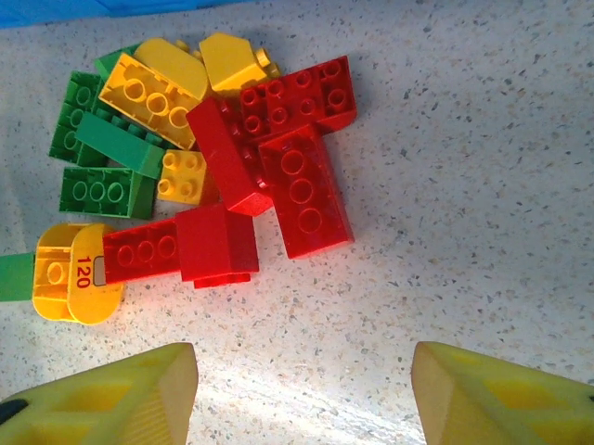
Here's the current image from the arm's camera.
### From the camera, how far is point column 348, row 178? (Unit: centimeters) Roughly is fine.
Roughly 20 cm from the viewpoint.

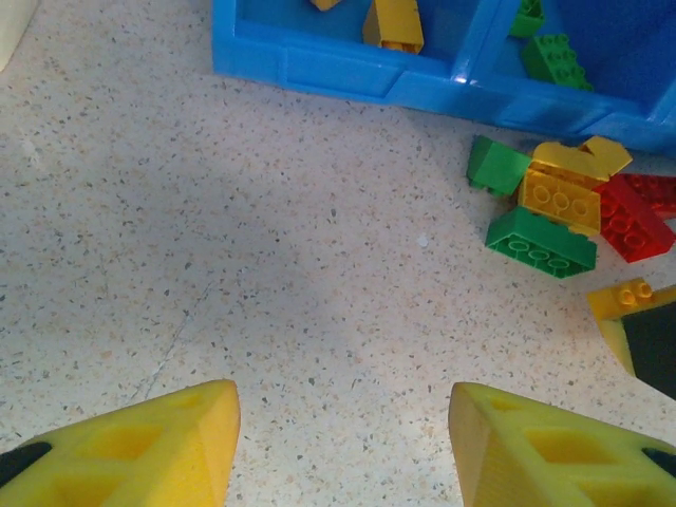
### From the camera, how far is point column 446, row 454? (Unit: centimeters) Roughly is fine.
Roughly 24 cm from the viewpoint.

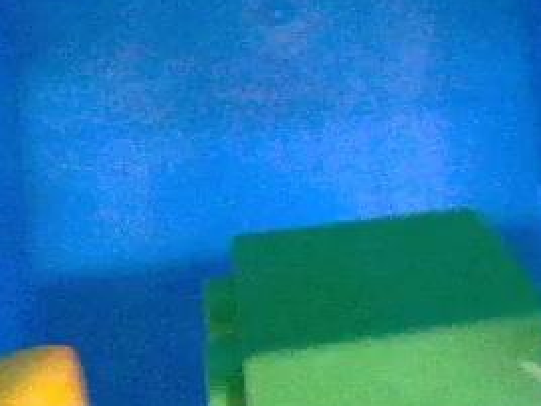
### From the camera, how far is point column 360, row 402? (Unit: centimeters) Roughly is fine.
Roughly 9 cm from the viewpoint.

